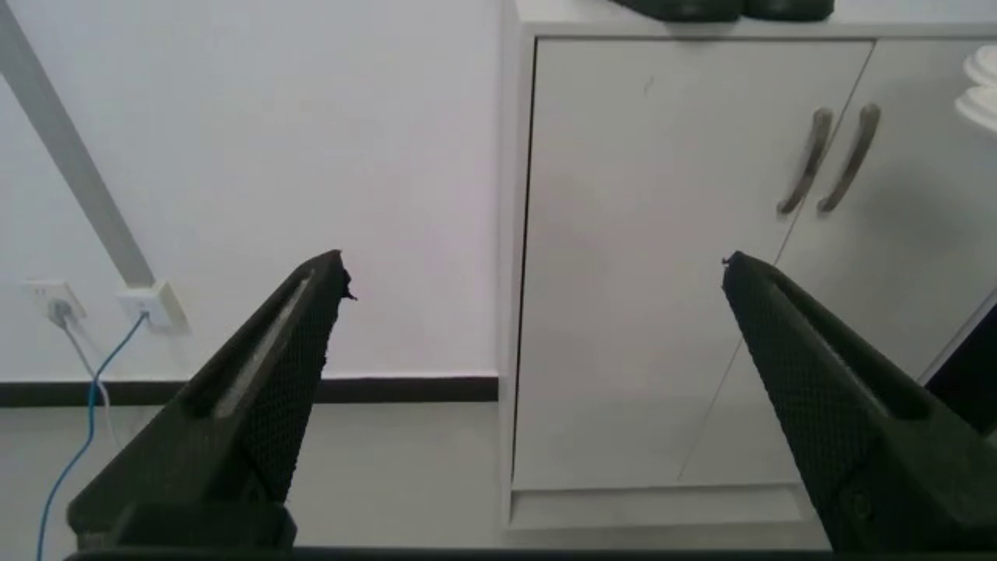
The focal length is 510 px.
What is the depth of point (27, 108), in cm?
56.1
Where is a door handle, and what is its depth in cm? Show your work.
Location: (821, 116)
Opposite edges: (788, 213), (828, 110)
Apparent size = √((828 - 788)² + (213 - 110)²) = 110 px
Physical size ≈ 7.9 cm
Depth = focal length · physical size / apparent size = 510 · 7.9 / 110 = 36.6 cm
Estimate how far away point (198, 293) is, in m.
0.74
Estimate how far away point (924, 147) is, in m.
0.38
